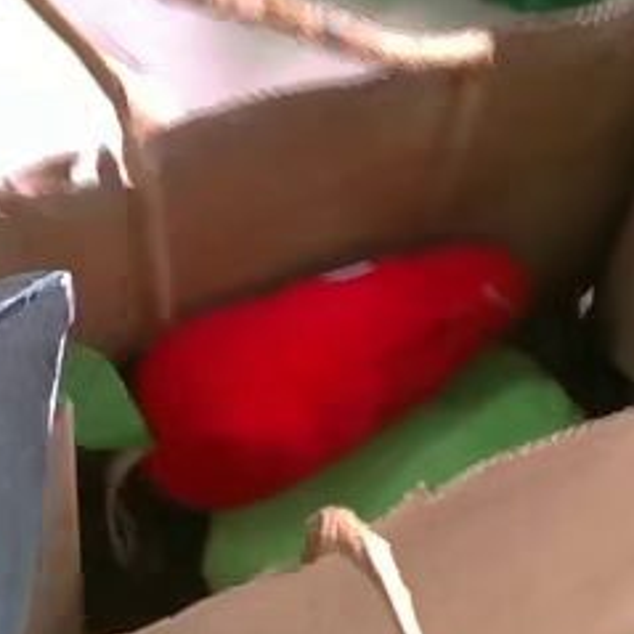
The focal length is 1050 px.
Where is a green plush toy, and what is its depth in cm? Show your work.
Pixel: (502, 404)
Edges: (205, 552), (550, 378)
Apparent size = sqrt((550 - 205)^2 + (552 - 378)^2) = 386 px
Actual size ≈ 10.2 cm
Distance from the camera = focal length * actual size / apparent size = 1050 * 10.2 / 386 = 27.7 cm
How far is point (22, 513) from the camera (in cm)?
8.6
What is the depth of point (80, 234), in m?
0.218
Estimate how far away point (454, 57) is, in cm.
23.7
